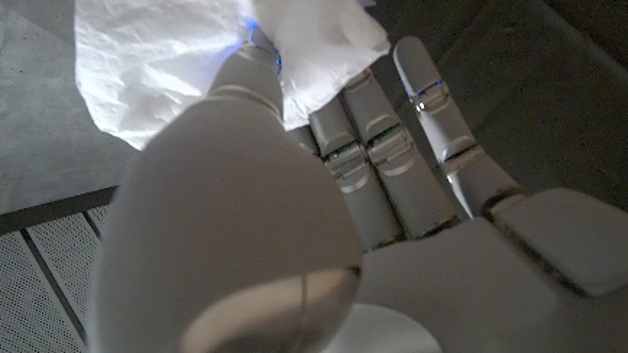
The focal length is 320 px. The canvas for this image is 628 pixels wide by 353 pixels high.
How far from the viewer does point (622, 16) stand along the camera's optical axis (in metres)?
0.357

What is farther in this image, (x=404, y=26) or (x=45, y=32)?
(x=45, y=32)

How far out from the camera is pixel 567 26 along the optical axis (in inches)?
15.15

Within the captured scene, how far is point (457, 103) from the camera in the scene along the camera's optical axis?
467mm

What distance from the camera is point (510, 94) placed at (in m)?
0.430

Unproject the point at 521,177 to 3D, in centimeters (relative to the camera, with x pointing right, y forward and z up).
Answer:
(29.7, 43.8, -0.1)

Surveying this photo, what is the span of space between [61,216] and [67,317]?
0.370 metres

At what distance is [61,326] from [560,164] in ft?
4.864

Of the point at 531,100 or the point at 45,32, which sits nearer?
the point at 531,100

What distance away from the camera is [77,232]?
134.7 centimetres

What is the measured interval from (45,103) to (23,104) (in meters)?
0.050

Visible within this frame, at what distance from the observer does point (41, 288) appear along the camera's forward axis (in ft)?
3.941

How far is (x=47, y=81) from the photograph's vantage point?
38.95 inches

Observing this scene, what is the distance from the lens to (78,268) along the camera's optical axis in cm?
128.4

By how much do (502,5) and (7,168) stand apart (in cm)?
144.0

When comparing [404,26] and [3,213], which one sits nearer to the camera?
[404,26]

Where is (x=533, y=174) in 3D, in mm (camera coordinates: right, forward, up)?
(309, 430, 3)

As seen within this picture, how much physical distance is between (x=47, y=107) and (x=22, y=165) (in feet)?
0.795

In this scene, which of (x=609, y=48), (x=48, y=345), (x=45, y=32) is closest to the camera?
(x=609, y=48)

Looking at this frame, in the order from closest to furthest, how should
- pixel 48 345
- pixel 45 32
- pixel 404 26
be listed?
pixel 404 26
pixel 45 32
pixel 48 345

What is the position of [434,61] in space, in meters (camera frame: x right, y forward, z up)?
(0.186, 0.475, 0.162)

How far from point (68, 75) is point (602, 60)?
127.4 cm

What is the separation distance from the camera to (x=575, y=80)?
390 mm
